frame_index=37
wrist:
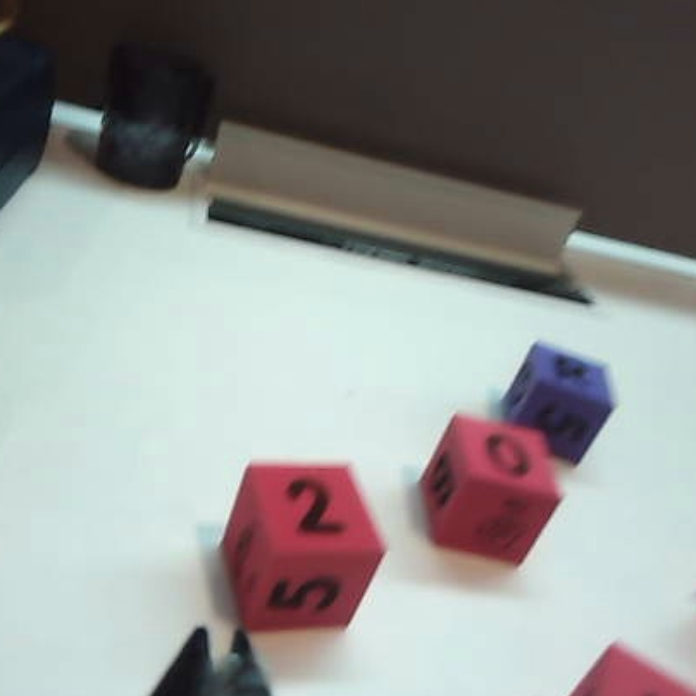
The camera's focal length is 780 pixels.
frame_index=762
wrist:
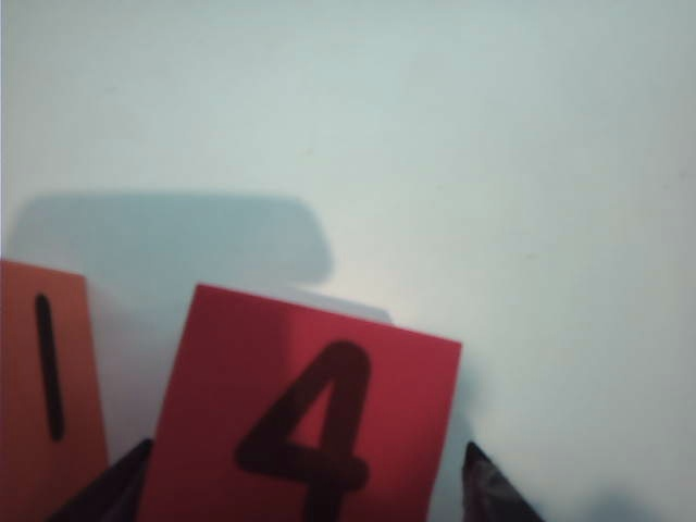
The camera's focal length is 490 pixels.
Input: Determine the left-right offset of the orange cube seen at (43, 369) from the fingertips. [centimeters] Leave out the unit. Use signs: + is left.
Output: 5.7
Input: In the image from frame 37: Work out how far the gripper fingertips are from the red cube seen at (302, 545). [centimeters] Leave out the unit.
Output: 22.1
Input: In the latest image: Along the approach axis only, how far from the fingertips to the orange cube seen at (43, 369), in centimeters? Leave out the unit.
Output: 1.5
